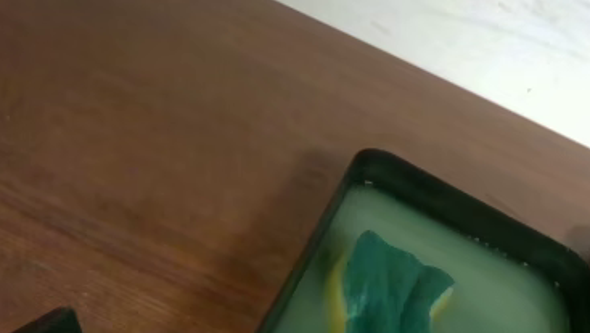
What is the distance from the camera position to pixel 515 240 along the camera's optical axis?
364 mm

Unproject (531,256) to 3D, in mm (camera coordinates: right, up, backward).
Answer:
(171, -65, -365)

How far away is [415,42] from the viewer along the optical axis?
60.3 centimetres

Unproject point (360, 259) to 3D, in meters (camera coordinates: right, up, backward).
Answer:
(0.038, -0.053, -0.296)

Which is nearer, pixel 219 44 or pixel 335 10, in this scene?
pixel 219 44

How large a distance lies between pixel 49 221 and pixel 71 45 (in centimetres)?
18.4

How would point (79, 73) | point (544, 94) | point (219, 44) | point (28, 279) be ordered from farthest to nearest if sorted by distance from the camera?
point (544, 94)
point (219, 44)
point (79, 73)
point (28, 279)

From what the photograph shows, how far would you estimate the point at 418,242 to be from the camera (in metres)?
0.365

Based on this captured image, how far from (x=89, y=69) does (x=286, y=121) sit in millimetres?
156

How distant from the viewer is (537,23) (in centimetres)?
55.1

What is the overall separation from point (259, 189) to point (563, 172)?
1.163ft

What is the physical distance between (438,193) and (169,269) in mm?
191

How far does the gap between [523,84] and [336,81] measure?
0.784ft

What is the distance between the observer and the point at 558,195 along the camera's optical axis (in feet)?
1.626

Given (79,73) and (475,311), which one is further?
(79,73)

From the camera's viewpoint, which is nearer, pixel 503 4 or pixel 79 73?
pixel 79 73

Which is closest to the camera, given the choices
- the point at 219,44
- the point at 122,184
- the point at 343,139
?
the point at 122,184

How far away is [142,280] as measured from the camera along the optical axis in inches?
11.14

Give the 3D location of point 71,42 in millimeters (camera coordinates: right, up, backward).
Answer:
(-175, 98, -427)

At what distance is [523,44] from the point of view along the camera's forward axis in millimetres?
567

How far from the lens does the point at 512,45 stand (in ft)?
1.877

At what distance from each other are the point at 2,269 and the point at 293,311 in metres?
0.145

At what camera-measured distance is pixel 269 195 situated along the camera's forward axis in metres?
0.364
